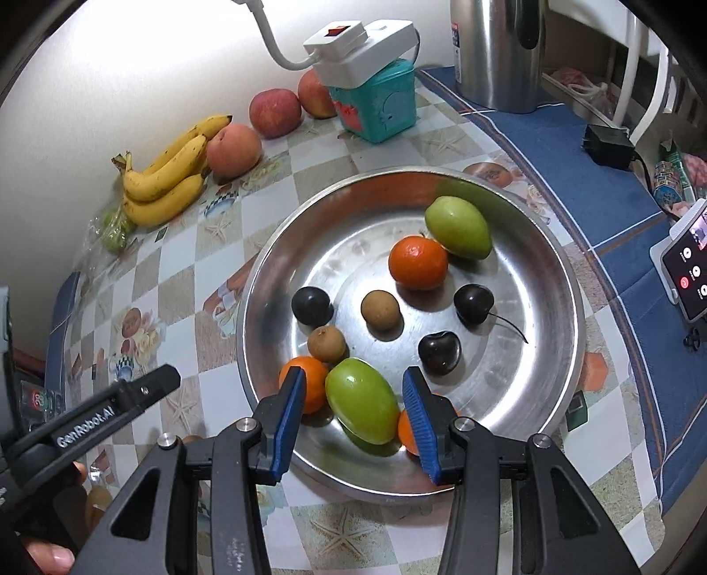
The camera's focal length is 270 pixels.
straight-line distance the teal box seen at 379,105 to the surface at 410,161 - 0.066 m.
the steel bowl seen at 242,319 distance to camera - 0.180 m.
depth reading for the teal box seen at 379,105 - 0.213 m.
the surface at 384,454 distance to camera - 0.152 m.
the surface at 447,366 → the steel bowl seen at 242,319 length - 0.140 m.
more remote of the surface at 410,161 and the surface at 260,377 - The surface at 410,161.
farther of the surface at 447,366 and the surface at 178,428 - The surface at 178,428.
